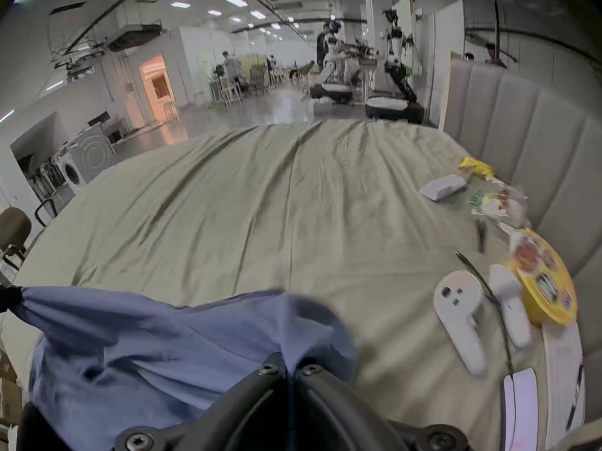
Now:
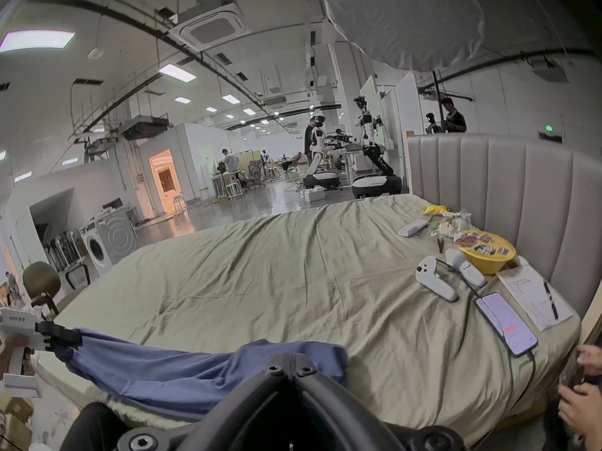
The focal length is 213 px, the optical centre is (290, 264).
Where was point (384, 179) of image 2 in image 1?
[404, 104]
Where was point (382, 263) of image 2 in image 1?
[384, 248]
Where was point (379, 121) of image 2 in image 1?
[410, 41]
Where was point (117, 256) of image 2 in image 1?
[92, 176]
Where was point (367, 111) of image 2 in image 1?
[397, 26]
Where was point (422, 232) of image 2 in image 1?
[458, 199]
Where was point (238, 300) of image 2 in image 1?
[143, 283]
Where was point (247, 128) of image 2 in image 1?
[256, 32]
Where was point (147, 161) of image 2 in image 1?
[137, 69]
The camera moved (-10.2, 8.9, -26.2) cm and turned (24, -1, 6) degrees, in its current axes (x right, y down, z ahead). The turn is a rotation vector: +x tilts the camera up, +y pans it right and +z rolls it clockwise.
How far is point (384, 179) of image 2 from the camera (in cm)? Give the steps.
In image 1: (404, 104)
Lens distortion: too large to triangulate
Depth by eye ≈ 256.8 cm
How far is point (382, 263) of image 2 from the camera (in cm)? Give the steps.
In image 1: (384, 248)
Lens distortion: too large to triangulate
Depth by eye ≈ 54.7 cm
